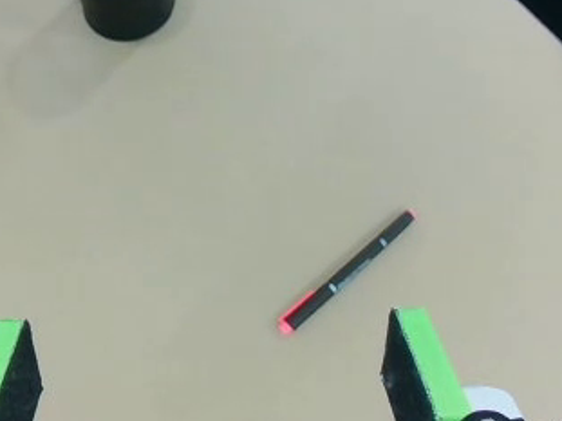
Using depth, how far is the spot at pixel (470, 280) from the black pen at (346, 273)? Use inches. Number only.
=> 4.0
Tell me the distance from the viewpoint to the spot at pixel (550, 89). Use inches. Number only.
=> 21.6
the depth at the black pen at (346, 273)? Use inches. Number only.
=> 19.2
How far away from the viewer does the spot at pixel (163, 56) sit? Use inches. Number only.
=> 21.0
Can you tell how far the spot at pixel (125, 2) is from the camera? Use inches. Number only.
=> 18.9
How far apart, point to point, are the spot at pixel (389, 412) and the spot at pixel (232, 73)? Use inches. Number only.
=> 11.7
